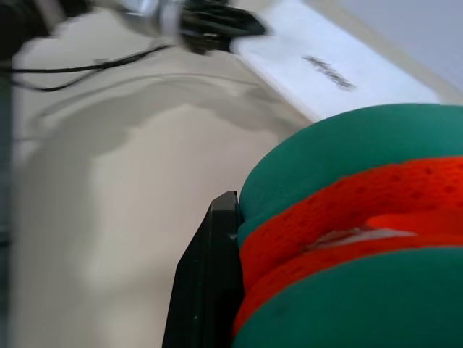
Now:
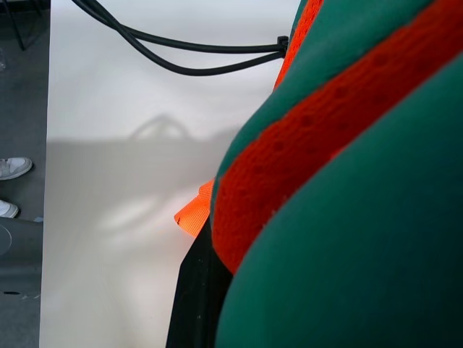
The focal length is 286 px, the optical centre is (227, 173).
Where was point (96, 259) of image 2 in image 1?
[51, 318]
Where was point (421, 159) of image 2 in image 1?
out of view
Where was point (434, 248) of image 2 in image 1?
out of view
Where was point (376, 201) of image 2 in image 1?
out of view
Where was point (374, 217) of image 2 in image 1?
out of view
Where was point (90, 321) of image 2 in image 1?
out of view
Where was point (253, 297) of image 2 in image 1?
out of view
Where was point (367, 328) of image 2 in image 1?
out of view
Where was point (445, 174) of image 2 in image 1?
out of view
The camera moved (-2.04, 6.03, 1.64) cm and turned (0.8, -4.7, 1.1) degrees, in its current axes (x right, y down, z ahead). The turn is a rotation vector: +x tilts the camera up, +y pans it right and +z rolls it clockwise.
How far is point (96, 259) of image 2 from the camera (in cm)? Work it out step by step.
Match in image 1: (51, 318)
Lens distortion: small
Without the rotation = (51, 318) rotated by (-0.8, 4.7, -1.1) degrees = (83, 319)
Parallax in y = 319 − 259 = 60 px
Pixels from centre = 319 − 173 = 146 px
Depth = (focal length × move down − pixels from centre × move ahead) / parallax = (286 × 6.03 − 146 × 1.64) / 60 = (1724.58 − 239.44) / 60 = 1485.14 / 60 = 24.8 cm
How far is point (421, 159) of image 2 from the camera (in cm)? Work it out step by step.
Match in image 1: out of view, so can't triangulate
Depth by eye ≈ 5.2 cm
